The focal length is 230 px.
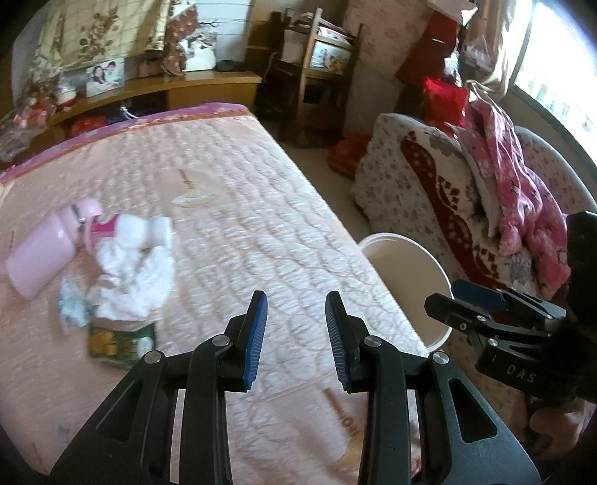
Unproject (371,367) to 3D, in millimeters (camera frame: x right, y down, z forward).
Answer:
(26, 43, 69)

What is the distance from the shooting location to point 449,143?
62.4 cm

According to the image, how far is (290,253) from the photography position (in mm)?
283

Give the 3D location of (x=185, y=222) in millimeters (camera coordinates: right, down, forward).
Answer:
(-145, -28, 277)

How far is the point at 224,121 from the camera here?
1.603ft

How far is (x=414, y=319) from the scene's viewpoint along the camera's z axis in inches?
19.74

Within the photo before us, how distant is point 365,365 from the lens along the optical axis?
71 mm

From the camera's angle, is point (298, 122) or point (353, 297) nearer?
point (353, 297)

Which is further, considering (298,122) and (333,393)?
(298,122)

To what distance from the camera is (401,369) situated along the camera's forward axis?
61mm

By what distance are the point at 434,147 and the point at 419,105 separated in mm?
863

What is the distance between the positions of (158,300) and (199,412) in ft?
0.611

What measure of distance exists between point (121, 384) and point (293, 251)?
0.246m

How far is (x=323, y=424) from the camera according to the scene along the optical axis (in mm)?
164

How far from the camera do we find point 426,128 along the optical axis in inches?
25.67

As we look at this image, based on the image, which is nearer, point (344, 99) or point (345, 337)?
point (345, 337)

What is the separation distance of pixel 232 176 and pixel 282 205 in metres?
0.102

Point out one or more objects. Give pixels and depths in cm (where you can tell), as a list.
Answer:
- green packet [121, 340]: 15.1 cm
- pink bottle [40, 250]
- pink quilted bed [243, 223]: 29.7 cm
